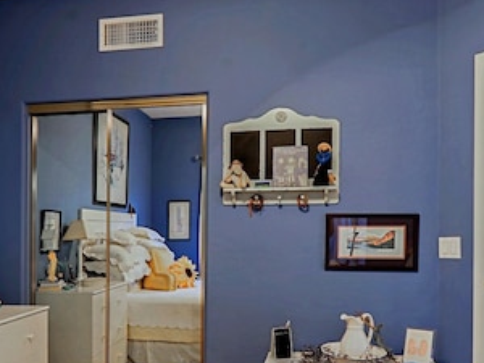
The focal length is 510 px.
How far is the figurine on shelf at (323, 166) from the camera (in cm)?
301.6
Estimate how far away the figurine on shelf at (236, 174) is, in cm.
309.0
